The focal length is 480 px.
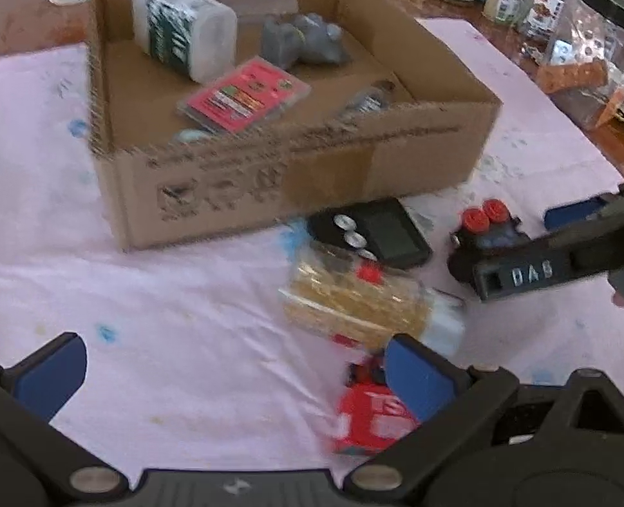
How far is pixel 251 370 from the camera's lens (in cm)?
23.4

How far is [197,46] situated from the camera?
0.32 metres

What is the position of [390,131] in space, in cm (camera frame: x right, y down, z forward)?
(4.5, -6.7, 26.2)

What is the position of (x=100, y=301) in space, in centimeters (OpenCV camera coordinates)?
(-11.2, 2.7, 23.9)

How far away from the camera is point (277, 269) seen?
10.77 inches

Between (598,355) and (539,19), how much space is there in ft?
1.56

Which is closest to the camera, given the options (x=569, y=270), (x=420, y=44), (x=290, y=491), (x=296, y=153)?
(x=290, y=491)

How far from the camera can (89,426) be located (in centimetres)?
19.8

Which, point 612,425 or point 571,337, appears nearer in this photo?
point 612,425

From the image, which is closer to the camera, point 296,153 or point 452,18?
point 296,153

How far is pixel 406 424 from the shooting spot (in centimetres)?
20.3

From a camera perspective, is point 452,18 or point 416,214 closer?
point 416,214

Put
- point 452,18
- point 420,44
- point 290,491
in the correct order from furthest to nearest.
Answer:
point 452,18 → point 420,44 → point 290,491

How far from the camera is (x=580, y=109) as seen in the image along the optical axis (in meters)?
0.44

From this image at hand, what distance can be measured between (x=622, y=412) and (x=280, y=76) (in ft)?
1.05

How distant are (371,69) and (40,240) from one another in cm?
30.2

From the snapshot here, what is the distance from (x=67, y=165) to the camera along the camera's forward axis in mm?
292

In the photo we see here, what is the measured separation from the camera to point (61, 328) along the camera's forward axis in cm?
22.5

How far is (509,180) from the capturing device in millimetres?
362

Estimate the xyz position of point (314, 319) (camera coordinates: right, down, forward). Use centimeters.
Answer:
(0.2, 3.1, 22.7)

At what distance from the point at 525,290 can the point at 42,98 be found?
370 millimetres

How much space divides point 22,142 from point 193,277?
6.89 inches

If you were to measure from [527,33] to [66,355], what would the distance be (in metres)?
0.67
